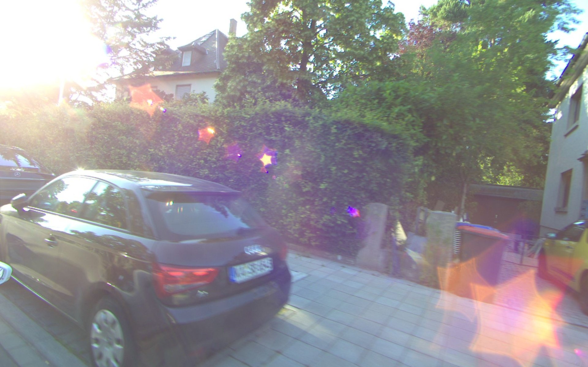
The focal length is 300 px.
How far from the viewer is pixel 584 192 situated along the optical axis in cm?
960

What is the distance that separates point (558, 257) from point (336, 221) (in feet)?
14.2

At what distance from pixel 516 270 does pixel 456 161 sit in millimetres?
2932

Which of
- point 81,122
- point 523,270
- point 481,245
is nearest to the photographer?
point 481,245

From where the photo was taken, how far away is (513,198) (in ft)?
63.3

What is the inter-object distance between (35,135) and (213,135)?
408 inches

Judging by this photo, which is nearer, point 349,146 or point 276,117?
point 349,146

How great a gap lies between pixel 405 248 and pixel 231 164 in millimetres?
4119

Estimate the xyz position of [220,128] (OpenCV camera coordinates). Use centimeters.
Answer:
(-173, -140, 698)

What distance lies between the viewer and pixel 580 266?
4913 mm

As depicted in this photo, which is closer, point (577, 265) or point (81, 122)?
point (577, 265)

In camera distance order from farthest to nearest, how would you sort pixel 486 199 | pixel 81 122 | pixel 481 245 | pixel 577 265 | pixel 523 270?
pixel 486 199 → pixel 81 122 → pixel 523 270 → pixel 577 265 → pixel 481 245

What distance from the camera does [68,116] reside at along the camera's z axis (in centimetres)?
1167

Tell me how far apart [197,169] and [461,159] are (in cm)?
695

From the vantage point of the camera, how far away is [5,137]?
47.8 ft

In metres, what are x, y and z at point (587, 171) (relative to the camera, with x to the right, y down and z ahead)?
(9.30, -0.62, 9.62)

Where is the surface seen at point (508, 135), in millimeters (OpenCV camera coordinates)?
(5383, -1376, 7633)

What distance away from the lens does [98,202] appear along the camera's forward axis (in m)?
2.50

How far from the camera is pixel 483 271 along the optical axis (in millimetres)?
4570

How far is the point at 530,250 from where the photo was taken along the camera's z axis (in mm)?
9666

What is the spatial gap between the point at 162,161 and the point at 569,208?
45.0ft

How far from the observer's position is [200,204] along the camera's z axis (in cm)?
251

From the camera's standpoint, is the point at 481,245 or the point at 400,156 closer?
the point at 481,245
